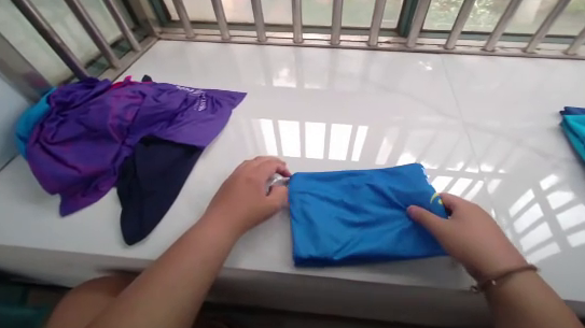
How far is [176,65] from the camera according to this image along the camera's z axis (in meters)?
1.000

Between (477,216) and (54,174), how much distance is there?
598 millimetres

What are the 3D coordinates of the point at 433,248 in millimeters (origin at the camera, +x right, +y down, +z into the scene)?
(184, 139, 473)

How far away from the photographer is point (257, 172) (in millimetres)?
522

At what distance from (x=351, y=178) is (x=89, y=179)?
1.355ft

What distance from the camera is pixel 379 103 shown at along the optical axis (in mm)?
1095

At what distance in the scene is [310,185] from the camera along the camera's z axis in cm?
55.6

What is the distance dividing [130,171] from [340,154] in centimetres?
102.2

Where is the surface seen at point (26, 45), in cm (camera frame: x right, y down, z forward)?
(-92.2, -54.2, 111.9)

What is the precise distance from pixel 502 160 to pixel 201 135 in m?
1.023

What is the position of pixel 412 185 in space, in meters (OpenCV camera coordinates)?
(0.178, 0.039, 0.507)

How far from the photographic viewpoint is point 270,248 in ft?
1.716

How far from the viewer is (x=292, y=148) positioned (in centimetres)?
153.4

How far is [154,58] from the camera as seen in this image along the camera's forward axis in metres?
0.988

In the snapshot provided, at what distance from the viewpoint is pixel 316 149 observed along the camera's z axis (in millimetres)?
1523

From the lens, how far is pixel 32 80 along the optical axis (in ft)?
1.937
